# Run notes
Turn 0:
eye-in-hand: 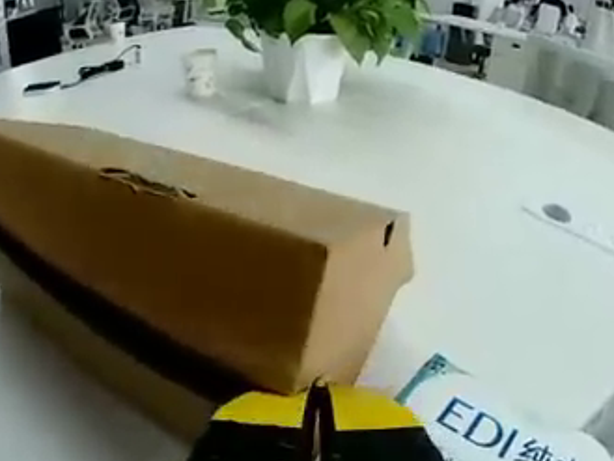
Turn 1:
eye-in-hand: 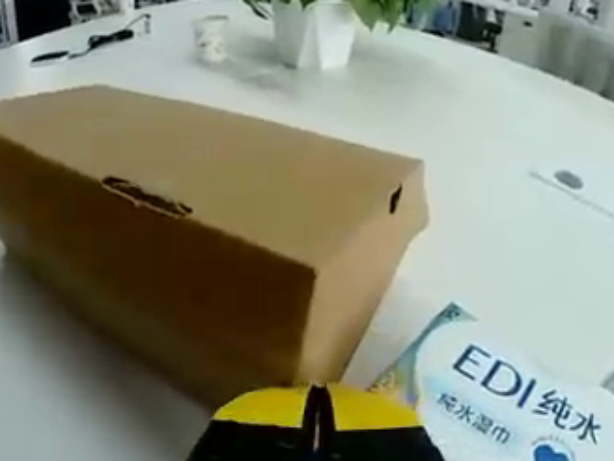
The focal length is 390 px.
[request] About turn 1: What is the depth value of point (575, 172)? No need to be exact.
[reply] 410 millimeters
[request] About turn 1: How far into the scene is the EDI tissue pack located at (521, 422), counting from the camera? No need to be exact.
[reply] 122 millimeters
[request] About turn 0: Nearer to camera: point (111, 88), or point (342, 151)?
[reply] point (342, 151)
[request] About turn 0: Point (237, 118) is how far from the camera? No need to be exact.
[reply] 593 millimeters
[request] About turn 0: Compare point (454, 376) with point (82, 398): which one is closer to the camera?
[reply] point (454, 376)
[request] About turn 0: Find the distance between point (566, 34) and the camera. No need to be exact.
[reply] 3541 millimeters
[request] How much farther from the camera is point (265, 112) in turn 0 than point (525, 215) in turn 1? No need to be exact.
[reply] 286 millimeters
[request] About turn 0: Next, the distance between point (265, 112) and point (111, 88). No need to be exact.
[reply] 406 millimeters
